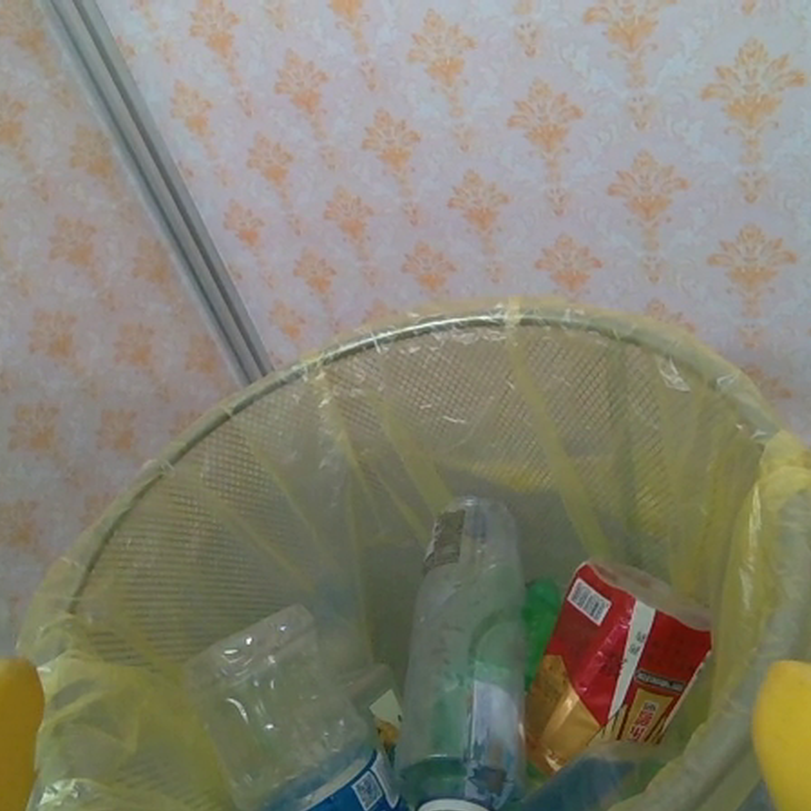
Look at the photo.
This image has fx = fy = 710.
Q: How would the fingertips need to move, in inches along the camera axes x forward, y left, z up, to reach the blue-labelled bottle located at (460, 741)? Give x, y, z.
A: 7.6, -1.0, -3.6
